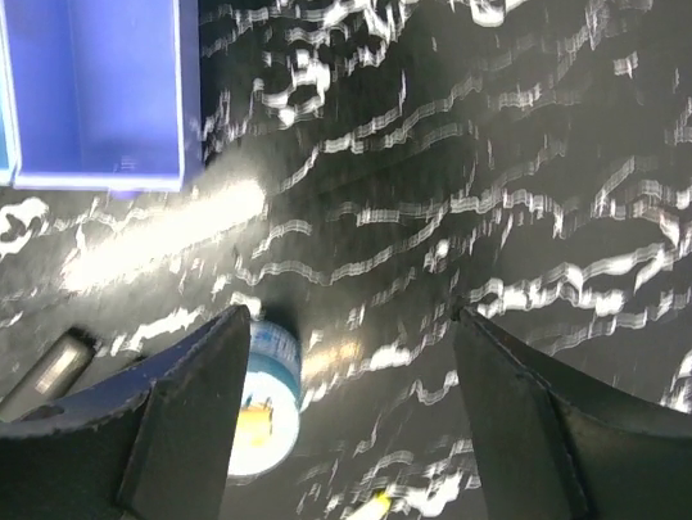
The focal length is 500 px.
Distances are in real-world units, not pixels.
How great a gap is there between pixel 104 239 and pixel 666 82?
372mm

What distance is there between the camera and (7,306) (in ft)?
1.056

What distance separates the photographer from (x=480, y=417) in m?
0.118

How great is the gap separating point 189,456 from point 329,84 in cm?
24.9

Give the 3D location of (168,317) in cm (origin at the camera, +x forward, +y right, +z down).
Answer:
(33.2, -11.6, 3.8)

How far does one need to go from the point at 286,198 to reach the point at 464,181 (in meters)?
0.114

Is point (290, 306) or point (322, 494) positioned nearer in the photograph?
point (290, 306)

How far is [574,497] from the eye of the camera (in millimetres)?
68

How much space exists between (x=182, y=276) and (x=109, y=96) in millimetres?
116

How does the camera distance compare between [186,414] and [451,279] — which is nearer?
[186,414]

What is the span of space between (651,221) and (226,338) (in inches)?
12.91

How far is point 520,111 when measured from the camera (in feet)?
1.027

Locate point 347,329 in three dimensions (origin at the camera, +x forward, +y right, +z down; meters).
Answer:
(0.344, 0.001, 0.047)

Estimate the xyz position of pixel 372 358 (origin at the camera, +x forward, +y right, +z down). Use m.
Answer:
(0.352, 0.019, 0.069)

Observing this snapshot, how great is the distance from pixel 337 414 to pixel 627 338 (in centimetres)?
21.9

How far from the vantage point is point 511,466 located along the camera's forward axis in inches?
3.74

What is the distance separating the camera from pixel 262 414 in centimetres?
27.2

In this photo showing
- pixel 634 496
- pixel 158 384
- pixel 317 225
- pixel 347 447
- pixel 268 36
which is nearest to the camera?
pixel 634 496

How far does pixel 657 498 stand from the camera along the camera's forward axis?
54 mm

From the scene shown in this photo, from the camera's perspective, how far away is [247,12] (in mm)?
285

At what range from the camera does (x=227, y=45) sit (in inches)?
11.38

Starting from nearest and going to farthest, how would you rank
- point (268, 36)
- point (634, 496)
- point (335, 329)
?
point (634, 496), point (268, 36), point (335, 329)

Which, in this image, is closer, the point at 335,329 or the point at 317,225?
the point at 317,225
